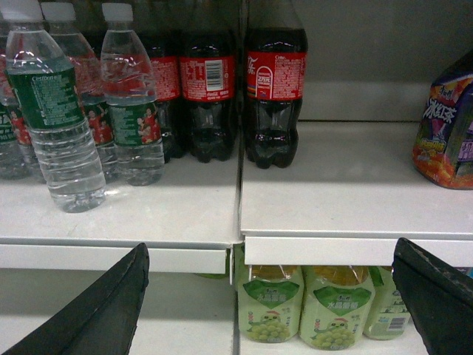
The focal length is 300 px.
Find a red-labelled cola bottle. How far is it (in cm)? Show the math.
Pixel: (276, 44)
Endpoints: (246, 83), (303, 85)
Span in pixels = √((303 − 246)² + (85 − 83)²) = 57 px
True span ≈ 7.6 cm
Distance = focal length × true span ÷ span in pixels = 300 × 7.6 ÷ 57 = 40.0 cm
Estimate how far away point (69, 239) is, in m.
0.322
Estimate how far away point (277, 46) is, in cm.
36.4
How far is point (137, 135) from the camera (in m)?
0.375
